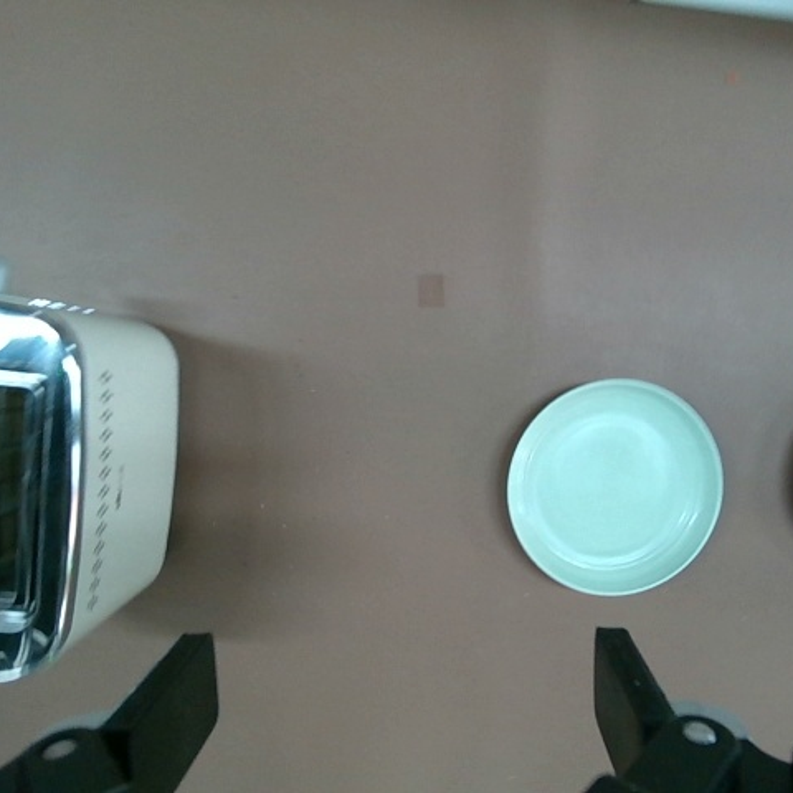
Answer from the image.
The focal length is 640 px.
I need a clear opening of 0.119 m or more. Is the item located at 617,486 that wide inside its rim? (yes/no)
yes

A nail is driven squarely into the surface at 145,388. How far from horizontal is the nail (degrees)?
1

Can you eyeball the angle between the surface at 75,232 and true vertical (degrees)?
90

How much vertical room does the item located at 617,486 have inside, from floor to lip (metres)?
0.013

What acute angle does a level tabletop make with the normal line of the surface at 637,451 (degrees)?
88

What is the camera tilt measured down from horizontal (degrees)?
87

